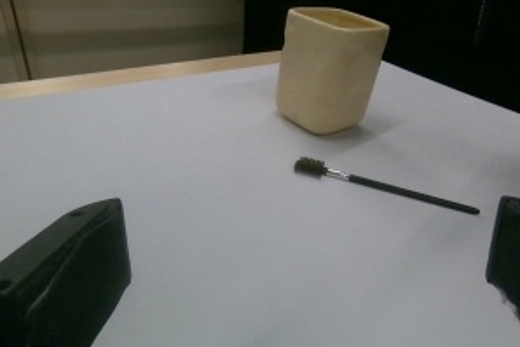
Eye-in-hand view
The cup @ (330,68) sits 13.8 in from the camera.
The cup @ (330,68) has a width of 3.9 in.
